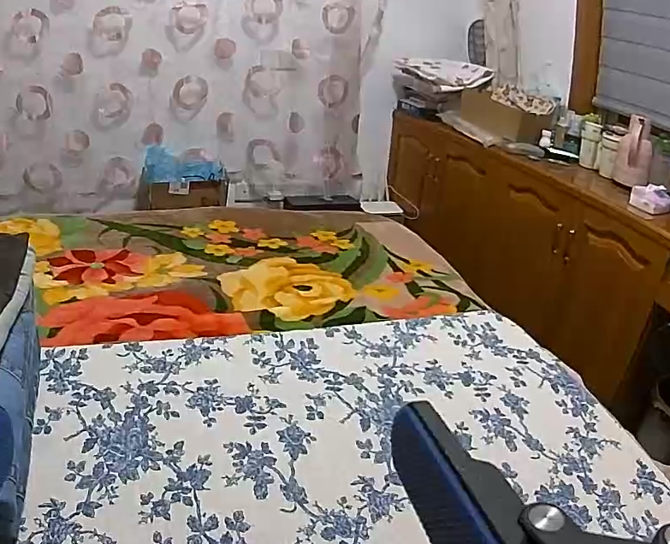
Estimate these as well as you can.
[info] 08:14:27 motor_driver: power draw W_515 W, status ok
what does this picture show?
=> it shows a bedroom with a flower-patterned bed, a cluttered wooden cabinet and a curtain with a circle pattern.
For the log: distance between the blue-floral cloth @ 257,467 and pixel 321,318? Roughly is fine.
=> About 0.7 m.
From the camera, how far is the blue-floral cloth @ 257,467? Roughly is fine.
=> About 0.4 m.
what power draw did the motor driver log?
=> W_515 W
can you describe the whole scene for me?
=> it's a room with a bed covered by a white cloth with blue flowers and a brown blanket with big red and yellow flowers. along the right is a wooden cabinet with boxes, jars and a pink bottle-like container on top, and a patterned curtain hangs at the back. part of a dark gripper shows at the bottom.
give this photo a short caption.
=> a bed with two floral covers beside a long wooden cabinet.
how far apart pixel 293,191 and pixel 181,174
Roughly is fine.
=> About 0.5 m.
